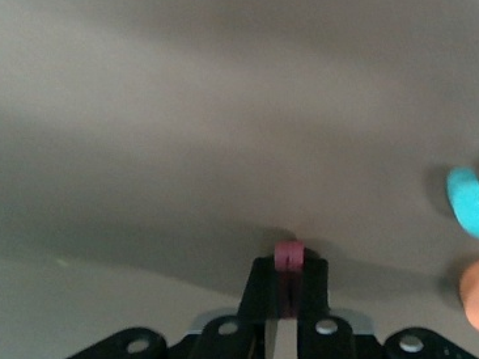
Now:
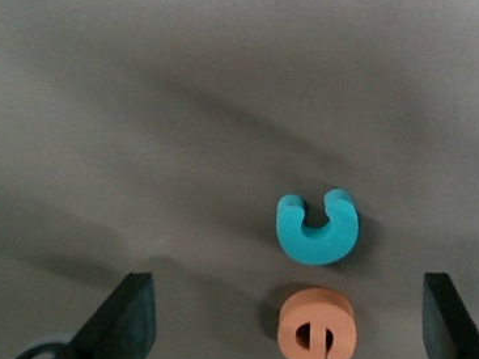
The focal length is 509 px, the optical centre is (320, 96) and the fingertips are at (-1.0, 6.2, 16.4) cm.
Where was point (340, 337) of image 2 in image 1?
out of view
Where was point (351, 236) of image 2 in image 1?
out of view
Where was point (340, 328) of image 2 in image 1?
out of view
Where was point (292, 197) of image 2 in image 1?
[462, 170]
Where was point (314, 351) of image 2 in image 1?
out of view
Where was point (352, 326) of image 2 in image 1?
out of view
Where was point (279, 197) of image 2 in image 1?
[446, 169]
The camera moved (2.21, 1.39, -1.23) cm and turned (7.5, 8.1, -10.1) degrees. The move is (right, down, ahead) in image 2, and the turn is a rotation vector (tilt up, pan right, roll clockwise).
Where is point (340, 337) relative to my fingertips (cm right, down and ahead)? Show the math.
Match in image 1: out of view, so can't triangulate
Depth ≈ 16.2 cm
Right of the camera = (x - centre x) · depth / focal length = (340 - 320) · 16.2 / 509 = 0.6 cm
Down from the camera = (y - centre y) · depth / focal length = (337 - 96) · 16.2 / 509 = 7.7 cm
From the fingertips = (right, down, depth) - fingertips = (0.6, 7.7, 16.2) - (-1.0, 6.2, 16.4) = (1.6, 1.5, -0.2) cm
Between the fingers? maybe
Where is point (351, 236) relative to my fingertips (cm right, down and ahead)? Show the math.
Match in image 1: out of view, so can't triangulate
Depth ≈ 15.1 cm
Right of the camera = (x - centre x) · depth / focal length = (351 - 320) · 15.1 / 509 = 0.9 cm
Down from the camera = (y - centre y) · depth / focal length = (236 - 96) · 15.1 / 509 = 4.2 cm
From the fingertips = (right, down, depth) - fingertips = (0.9, 4.2, 15.1) - (-1.0, 6.2, 16.4) = (1.9, -2.0, -1.3) cm
Between the fingers? no
